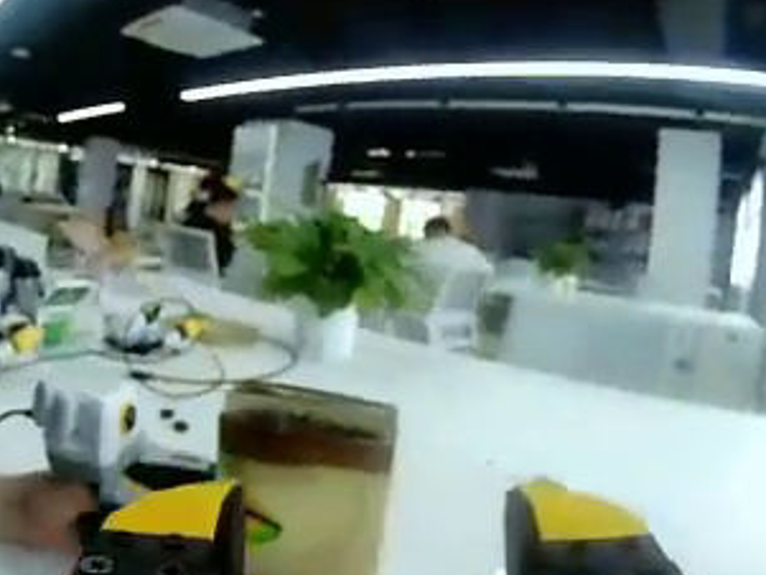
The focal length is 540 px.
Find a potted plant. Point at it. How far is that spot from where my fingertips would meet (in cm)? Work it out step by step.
Where the fingertips would meet: at (411, 465), depth ≈ 12.8 cm
Potted plant: at (332, 265), depth ≈ 108.8 cm
Forward = object depth - fingertip depth = 108.8 - 12.8 = 96.0 cm
Right of the fingertips ≈ -8.1 cm
Down from the fingertips ≈ -1.3 cm
Straight-line distance = sqrt(forward^2 + right^2 + down^2) = sqrt(96.0^2 + (-8.1)^2 + (-1.3)^2) = 96.3 cm
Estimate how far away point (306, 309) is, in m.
1.154
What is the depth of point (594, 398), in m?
1.046
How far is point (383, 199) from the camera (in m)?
5.781
